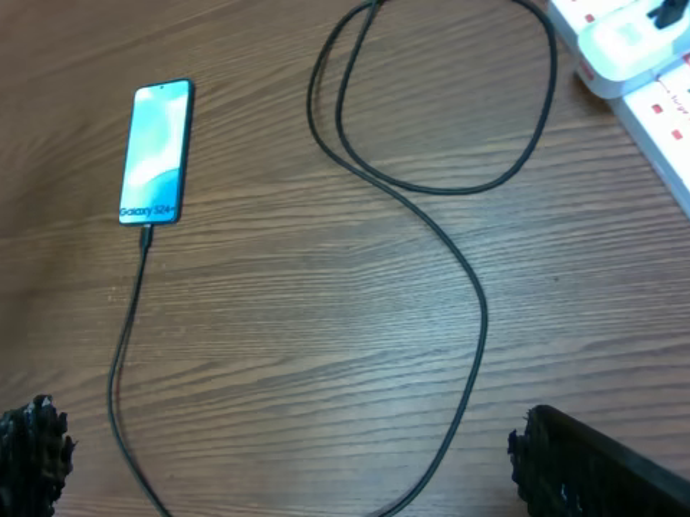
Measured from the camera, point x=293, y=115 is 44.5 centimetres away.
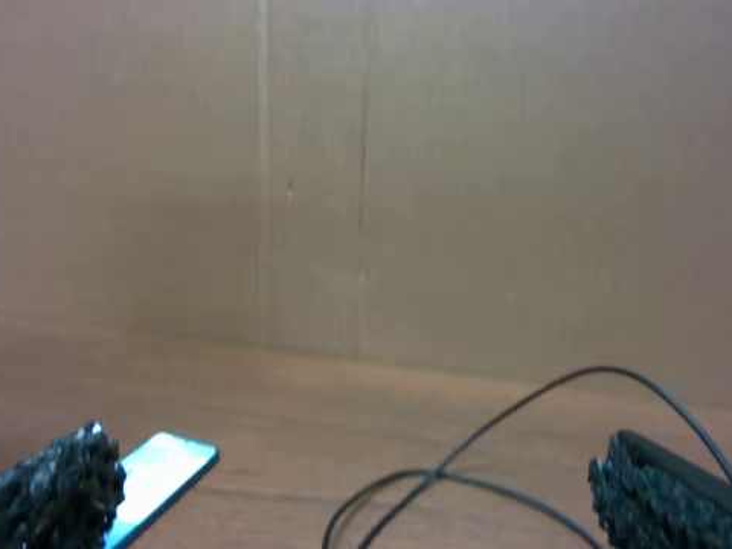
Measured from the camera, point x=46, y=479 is 7.3 centimetres away.
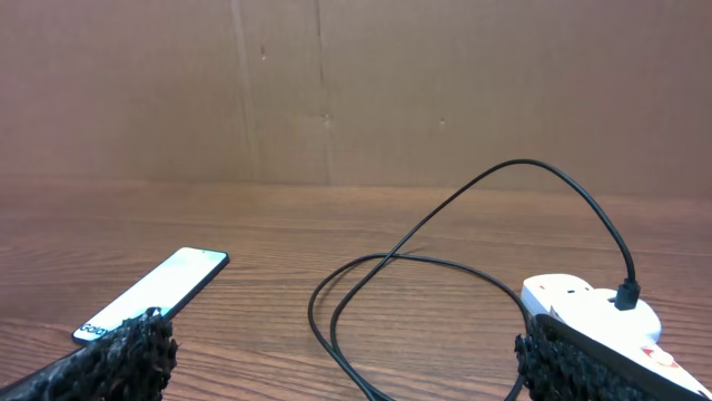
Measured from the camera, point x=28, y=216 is 60.3 centimetres away.
